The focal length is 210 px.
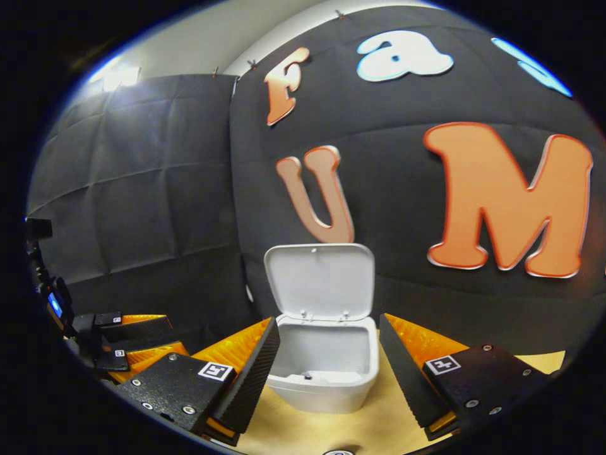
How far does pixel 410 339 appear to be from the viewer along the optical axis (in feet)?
0.293

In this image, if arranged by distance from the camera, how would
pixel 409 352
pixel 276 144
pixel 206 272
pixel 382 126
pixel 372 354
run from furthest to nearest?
pixel 206 272
pixel 276 144
pixel 382 126
pixel 372 354
pixel 409 352

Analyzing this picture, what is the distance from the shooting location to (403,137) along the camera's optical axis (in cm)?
34.2

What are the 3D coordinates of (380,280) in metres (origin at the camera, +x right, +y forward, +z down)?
(0.202, 0.485, 0.160)

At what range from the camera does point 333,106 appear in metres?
0.425

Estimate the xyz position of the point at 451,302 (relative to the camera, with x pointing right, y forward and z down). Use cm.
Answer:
(35.8, 35.8, 20.7)

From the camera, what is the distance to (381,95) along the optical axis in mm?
331

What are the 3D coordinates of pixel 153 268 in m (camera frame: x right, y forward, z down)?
(-0.579, 0.596, 0.170)

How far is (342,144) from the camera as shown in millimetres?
447

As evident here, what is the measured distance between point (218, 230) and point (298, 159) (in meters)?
0.495

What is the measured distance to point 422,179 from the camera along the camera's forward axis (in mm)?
346

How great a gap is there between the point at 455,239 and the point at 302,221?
1.350 ft

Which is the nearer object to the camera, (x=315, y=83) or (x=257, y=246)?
(x=315, y=83)

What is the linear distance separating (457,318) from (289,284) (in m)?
0.444

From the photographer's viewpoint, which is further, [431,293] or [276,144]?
[276,144]

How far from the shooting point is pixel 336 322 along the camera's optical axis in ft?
1.166

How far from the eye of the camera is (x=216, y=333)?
0.729 meters

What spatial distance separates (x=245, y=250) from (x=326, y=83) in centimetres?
76.8

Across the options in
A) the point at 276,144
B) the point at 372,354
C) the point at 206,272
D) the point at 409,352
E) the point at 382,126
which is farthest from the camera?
the point at 206,272

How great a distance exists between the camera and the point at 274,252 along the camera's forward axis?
14.02 inches

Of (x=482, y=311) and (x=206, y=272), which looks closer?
(x=482, y=311)

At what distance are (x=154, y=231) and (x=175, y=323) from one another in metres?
0.422

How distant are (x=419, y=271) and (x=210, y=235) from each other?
764 mm
